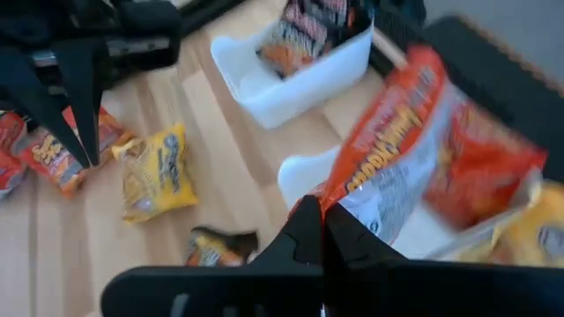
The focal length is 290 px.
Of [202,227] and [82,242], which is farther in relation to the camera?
[82,242]

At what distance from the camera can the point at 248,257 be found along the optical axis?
0.931ft

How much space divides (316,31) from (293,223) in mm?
345

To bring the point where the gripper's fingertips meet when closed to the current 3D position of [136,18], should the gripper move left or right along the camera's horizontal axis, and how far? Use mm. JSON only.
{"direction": "left", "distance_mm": 118}

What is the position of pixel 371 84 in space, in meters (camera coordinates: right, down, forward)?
(0.124, -0.109, 0.408)

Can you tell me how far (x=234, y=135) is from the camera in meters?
0.435

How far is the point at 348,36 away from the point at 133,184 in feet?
1.158

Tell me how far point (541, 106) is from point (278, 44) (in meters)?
1.204

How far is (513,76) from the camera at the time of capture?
3.900 ft

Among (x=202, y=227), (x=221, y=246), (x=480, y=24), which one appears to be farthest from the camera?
(x=480, y=24)

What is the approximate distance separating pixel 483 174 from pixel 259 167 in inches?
10.22

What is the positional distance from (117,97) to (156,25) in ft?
1.349

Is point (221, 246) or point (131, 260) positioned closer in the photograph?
point (221, 246)

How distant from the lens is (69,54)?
0.599 feet

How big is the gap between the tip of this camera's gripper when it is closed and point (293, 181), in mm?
194

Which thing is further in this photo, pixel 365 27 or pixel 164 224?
pixel 164 224

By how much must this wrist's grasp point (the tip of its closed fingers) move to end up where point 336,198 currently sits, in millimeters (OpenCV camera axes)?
(7, -6, -12)

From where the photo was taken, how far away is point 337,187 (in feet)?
0.329

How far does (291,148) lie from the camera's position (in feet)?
1.308

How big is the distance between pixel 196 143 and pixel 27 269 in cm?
31.9

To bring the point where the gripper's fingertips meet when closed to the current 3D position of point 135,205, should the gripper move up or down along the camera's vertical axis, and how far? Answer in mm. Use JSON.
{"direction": "down", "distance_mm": 44}

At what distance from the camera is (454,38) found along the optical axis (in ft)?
4.438

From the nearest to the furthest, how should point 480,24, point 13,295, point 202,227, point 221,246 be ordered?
point 221,246 < point 202,227 < point 13,295 < point 480,24

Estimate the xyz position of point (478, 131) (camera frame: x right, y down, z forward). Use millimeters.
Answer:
(163, -24, 237)

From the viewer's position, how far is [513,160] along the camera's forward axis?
0.218 m

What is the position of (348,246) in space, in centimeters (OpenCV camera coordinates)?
(1.5, 2.0, 6.7)

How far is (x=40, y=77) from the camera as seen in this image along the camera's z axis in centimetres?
18.2
